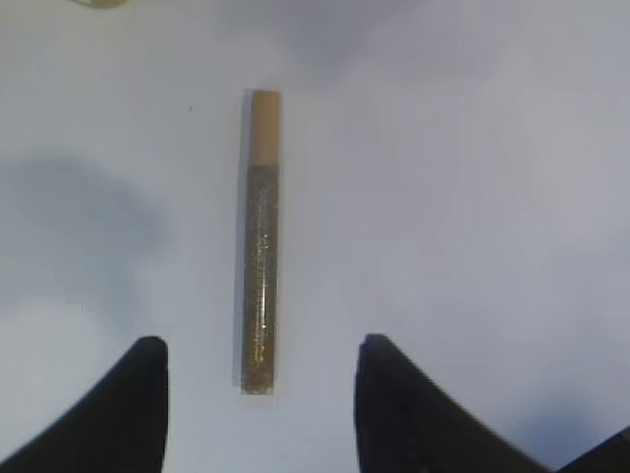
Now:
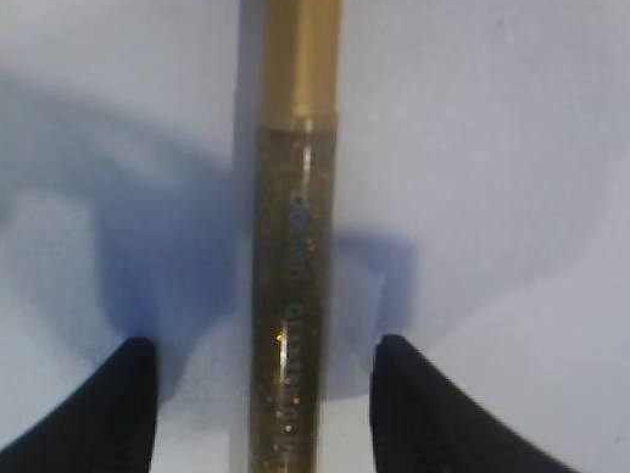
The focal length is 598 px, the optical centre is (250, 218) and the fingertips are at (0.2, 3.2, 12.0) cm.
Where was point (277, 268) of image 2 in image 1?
[255, 223]
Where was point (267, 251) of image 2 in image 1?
[251, 215]
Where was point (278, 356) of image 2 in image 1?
[256, 255]
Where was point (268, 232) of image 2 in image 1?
[252, 207]
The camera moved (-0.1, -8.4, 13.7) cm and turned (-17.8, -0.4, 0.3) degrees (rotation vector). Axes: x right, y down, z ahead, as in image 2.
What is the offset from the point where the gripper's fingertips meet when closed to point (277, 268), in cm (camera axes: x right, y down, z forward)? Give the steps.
Match in image 1: (255, 223)
Lens distortion: small
Without the rotation = (255, 223) rotated by (17.8, 0.4, -0.3) degrees = (259, 31)
Shift in y = 31 - 268 = -237 px
Pixels from centre = 31 - 218 = -187 px
Depth = (focal length * move down - pixels from centre * move ahead) / shift = (598 * (-8.4) - (-187) * 13.7) / (-237) = (-5023.2 - (-2561.9)) / (-237) = -2461.3 / (-237) = 10.4 cm
Right of the camera = (x - centre x) * depth / focal length = (277 - 250) * 10.4 / 598 = 0.5 cm
Down from the camera = (y - centre y) * depth / focal length = (268 - 218) * 10.4 / 598 = 0.9 cm
From the fingertips = (right, down, depth) - fingertips = (0.5, 0.9, 10.4) - (0.2, 3.2, 12.0) = (0.3, -2.3, -1.6) cm
Between the fingers? no
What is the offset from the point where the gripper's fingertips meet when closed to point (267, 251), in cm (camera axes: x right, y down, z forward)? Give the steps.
Match in image 1: (251, 215)
Lens distortion: small
Without the rotation = (251, 215) rotated by (17.8, 0.4, -0.3) degrees = (255, 23)
Shift in y = 23 - 251 = -228 px
Pixels from centre = 23 - 218 = -195 px
Depth = (focal length * move down - pixels from centre * move ahead) / shift = (598 * (-8.4) - (-195) * 13.7) / (-228) = (-5023.2 - (-2671.5)) / (-228) = -2351.7 / (-228) = 10.3 cm
Right of the camera = (x - centre x) * depth / focal length = (267 - 250) * 10.3 / 598 = 0.3 cm
Down from the camera = (y - centre y) * depth / focal length = (251 - 218) * 10.3 / 598 = 0.6 cm
From the fingertips = (right, down, depth) - fingertips = (0.3, 0.6, 10.3) - (0.2, 3.2, 12.0) = (0.1, -2.6, -1.7) cm
Between the fingers? no
